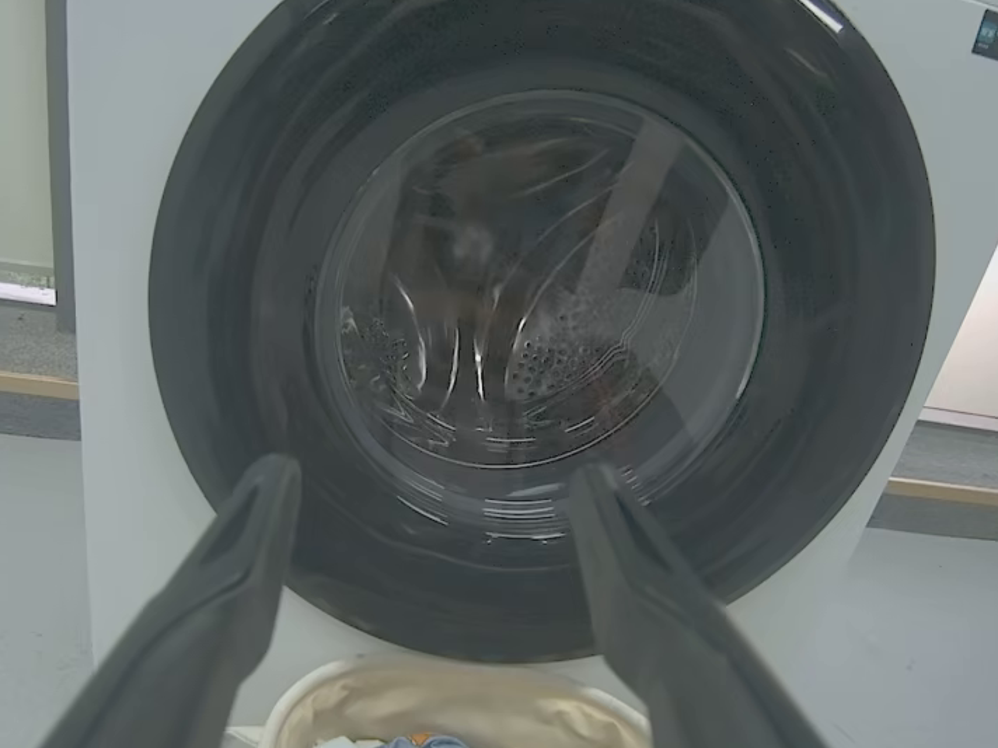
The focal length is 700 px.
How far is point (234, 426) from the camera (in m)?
0.444
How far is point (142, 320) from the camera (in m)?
0.443
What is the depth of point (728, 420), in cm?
49.5
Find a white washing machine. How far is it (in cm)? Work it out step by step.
Location: (547, 181)
Edges: (79, 318), (960, 318)
Apparent size = 960 - 79 = 881 px
Real size ≈ 59.7 cm
Distance from the camera = focal length * real size / apparent size = 700 * 59.7 / 881 = 47.4 cm
